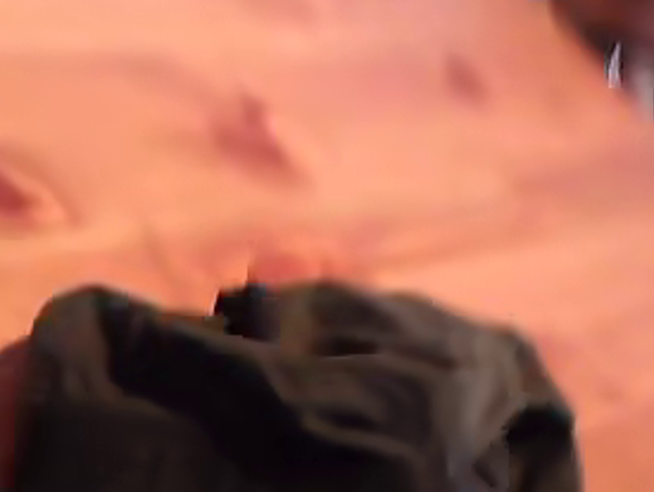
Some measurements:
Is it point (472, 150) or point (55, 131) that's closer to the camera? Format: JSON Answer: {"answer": "point (55, 131)"}
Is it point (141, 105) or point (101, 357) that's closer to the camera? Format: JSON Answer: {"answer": "point (101, 357)"}
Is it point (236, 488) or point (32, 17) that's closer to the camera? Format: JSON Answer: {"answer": "point (236, 488)"}
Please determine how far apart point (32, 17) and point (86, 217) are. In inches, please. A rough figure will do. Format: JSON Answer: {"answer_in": 5}
